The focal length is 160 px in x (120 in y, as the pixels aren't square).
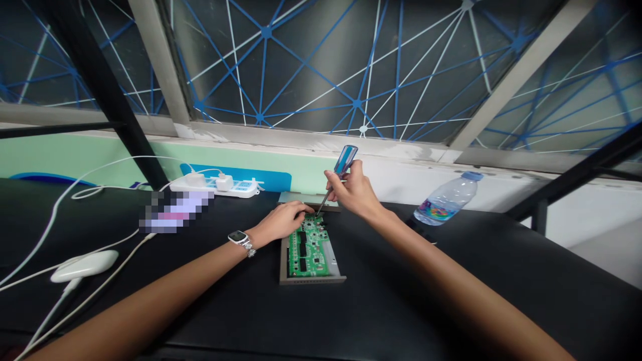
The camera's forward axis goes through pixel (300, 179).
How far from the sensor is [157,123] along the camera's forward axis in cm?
50.6

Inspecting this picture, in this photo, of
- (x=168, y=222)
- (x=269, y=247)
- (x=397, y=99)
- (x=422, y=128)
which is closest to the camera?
(x=269, y=247)

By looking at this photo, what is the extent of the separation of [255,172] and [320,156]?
0.691 ft

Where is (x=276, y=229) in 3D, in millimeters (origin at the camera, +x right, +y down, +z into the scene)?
(-44, 123, 291)

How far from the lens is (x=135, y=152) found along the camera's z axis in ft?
1.379

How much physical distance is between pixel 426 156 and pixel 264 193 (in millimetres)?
537

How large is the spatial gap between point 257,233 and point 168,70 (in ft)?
1.782

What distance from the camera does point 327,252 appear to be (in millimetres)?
308

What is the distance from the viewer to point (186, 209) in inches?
15.87

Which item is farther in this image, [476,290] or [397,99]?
[397,99]

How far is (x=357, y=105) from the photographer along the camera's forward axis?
1.386 feet

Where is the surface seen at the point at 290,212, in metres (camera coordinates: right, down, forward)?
(-0.020, 0.089, 0.316)

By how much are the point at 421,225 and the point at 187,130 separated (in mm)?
792

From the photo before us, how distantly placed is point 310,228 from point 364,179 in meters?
0.194

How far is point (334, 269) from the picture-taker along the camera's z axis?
0.278 meters

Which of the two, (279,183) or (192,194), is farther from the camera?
(279,183)

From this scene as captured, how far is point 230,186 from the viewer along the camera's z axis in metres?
0.455

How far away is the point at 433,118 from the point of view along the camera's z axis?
1.442ft

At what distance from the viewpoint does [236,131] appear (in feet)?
1.581

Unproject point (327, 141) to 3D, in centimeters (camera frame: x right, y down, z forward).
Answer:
(8.4, -15.4, 48.6)

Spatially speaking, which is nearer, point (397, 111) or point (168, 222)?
point (168, 222)

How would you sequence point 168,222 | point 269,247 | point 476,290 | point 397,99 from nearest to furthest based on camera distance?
1. point 476,290
2. point 269,247
3. point 168,222
4. point 397,99

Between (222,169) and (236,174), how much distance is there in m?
0.047
